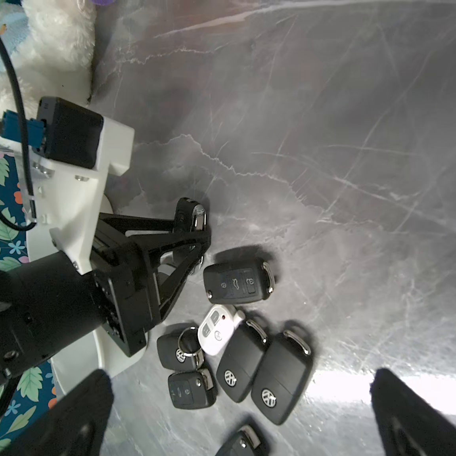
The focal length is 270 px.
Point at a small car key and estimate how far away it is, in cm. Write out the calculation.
Position in the image: (236, 281)
Endpoints: (236, 261), (242, 303)
Size in pixels = sqrt((242 - 236)**2 + (303 - 261)**2) = 42 px
Real size ~ 3.2 cm
Depth = focal length * real size / size in pixels = 270 * 3.2 / 42 = 20.6 cm
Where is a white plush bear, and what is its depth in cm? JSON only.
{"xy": [45, 30], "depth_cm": 26.2}
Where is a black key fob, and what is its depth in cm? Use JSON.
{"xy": [281, 379], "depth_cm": 19.4}
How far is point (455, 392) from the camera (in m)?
0.144
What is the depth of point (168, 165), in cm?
27.8
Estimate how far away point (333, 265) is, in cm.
17.9
